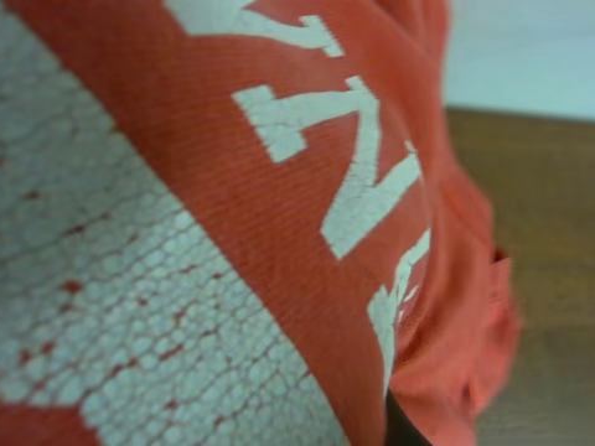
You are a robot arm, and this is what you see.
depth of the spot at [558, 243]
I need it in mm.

262 mm.

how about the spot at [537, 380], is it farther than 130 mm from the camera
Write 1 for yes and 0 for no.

1

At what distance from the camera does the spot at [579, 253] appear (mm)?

263 mm.

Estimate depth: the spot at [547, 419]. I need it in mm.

232 mm.

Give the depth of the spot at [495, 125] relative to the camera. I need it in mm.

277 mm.

